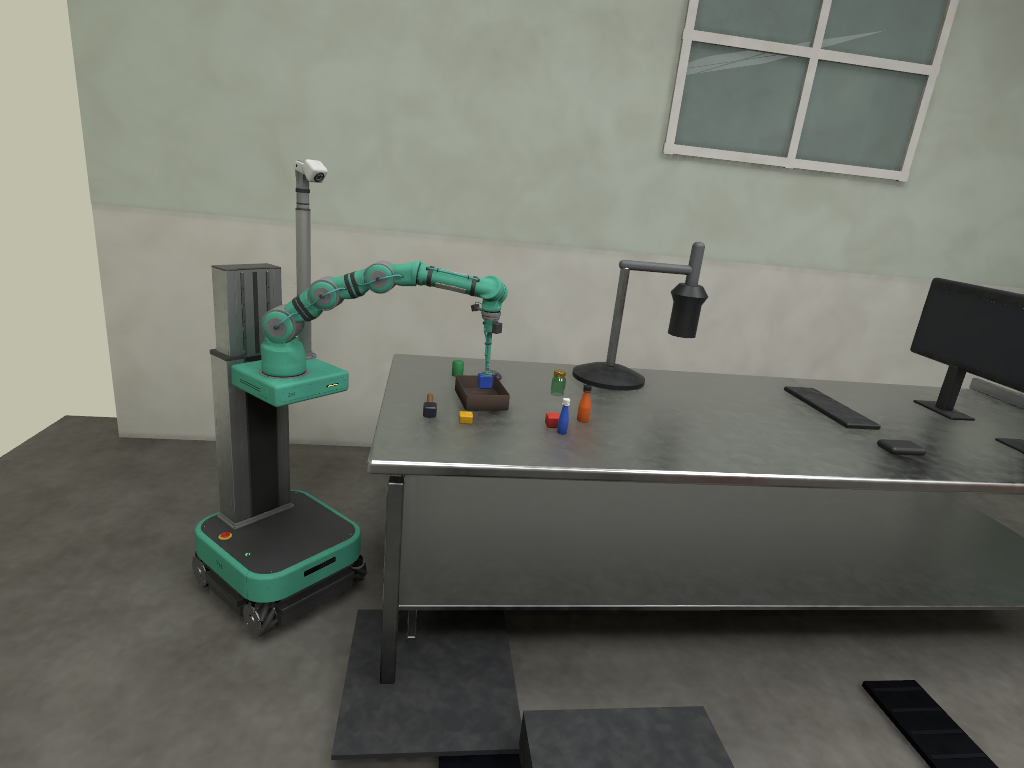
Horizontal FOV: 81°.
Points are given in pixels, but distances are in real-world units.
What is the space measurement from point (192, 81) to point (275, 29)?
0.500 m

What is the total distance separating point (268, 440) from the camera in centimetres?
238.1

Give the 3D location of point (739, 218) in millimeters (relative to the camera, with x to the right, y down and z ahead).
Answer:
(1375, -1000, 3591)

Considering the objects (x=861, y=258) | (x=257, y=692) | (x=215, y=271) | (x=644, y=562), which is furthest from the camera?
(x=861, y=258)

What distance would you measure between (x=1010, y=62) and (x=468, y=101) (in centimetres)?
319.0

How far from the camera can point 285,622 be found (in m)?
2.210

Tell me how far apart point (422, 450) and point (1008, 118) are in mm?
4156

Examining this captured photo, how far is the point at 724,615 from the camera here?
2562mm

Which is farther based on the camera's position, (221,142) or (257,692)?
(221,142)

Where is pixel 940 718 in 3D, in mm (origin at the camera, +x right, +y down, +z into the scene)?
(1515, 1182, 2100)

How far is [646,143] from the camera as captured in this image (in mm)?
3386

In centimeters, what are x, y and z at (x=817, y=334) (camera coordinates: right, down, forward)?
(201.1, -32.6, 391.1)

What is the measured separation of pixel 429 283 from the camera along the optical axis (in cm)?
202.1

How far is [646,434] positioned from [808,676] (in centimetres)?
117.8

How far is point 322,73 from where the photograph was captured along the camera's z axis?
3.080 meters

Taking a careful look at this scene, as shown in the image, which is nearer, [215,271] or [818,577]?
[215,271]

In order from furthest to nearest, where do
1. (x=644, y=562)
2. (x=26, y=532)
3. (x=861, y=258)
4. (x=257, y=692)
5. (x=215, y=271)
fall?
(x=861, y=258), (x=26, y=532), (x=644, y=562), (x=215, y=271), (x=257, y=692)

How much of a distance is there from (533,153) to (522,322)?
3.178 feet

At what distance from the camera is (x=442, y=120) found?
3.220 m

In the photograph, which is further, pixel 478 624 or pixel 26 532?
pixel 26 532

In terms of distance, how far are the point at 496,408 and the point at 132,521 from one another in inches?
75.92

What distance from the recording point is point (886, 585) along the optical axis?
226.7 cm

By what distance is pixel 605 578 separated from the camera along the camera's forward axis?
213.4 cm
